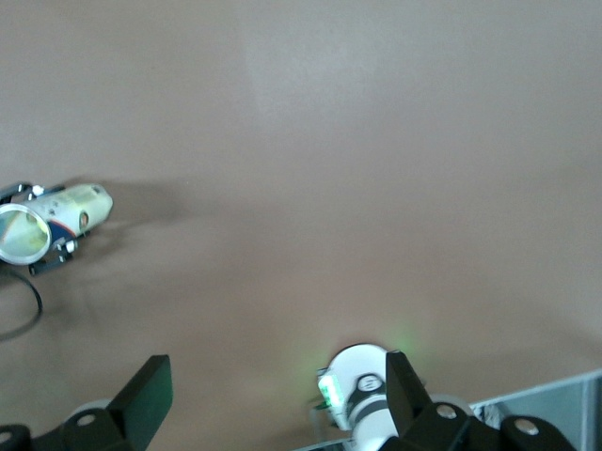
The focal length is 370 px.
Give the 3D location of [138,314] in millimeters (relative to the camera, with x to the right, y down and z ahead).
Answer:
(-330, 175, 726)

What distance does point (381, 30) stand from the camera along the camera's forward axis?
63.1 cm

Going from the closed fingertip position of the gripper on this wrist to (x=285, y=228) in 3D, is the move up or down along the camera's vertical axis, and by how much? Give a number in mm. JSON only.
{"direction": "up", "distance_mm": 56}

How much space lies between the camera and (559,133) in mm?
708

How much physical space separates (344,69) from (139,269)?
0.53 metres

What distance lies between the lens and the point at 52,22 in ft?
1.90

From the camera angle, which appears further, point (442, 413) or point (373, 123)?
point (373, 123)

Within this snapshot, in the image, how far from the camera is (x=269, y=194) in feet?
2.25

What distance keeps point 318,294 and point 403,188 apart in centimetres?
27.4

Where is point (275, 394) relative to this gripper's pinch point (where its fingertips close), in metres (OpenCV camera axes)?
(-0.052, 0.312, 0.641)

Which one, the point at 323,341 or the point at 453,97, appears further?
the point at 323,341

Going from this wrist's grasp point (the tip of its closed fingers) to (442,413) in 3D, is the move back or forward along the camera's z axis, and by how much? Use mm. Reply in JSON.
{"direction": "back", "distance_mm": 61}

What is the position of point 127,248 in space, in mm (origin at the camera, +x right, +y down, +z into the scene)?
(-334, 41, 688)

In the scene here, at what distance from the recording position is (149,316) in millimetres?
729

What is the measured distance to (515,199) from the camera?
0.74 metres

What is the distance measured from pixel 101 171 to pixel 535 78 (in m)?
0.82

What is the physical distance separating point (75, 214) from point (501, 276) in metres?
0.81

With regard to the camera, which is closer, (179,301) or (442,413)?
(442,413)

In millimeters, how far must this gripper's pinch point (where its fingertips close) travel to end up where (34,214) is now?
466

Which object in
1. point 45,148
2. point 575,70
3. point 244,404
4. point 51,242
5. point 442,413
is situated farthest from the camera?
point 244,404

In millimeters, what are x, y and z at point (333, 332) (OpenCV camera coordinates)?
(64, 225, 777)

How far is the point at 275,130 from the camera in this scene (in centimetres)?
65.9

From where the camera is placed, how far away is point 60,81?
1.978ft

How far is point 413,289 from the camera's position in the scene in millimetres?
769

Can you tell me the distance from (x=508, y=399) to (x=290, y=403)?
21.28 inches

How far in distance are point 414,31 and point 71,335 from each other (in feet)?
2.87

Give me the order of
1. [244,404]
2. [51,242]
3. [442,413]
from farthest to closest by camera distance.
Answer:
[244,404]
[51,242]
[442,413]
